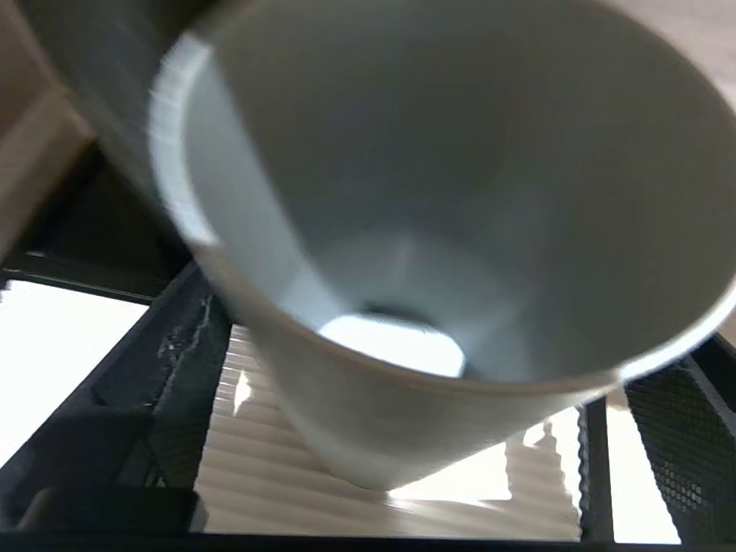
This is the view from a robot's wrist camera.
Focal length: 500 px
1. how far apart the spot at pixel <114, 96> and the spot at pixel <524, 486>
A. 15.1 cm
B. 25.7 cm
A
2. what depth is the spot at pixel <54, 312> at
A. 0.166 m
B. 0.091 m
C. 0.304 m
A
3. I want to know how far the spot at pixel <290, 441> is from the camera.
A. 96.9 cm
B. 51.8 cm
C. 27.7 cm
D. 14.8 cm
D
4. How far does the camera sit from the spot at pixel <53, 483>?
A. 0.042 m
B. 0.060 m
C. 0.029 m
B
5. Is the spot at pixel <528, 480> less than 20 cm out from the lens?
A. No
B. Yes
B
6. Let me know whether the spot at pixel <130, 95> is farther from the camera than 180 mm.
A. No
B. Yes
A
